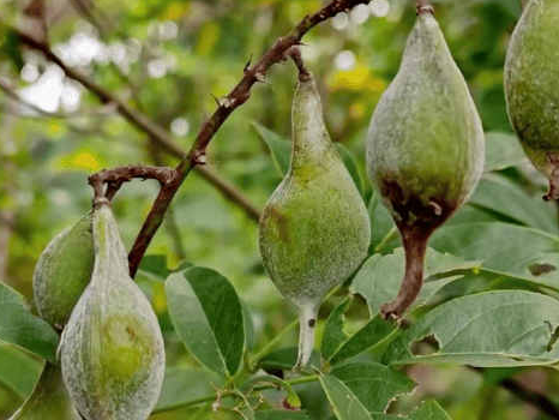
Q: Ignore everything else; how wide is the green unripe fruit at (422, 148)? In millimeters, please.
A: 26 millimeters
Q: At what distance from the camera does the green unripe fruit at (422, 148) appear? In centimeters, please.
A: 31.8 centimeters
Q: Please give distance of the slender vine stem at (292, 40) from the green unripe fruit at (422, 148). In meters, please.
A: 0.041 meters
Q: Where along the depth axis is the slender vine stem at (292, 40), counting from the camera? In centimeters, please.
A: 33.2 centimeters
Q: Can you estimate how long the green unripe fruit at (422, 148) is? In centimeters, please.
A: 6.9 centimeters
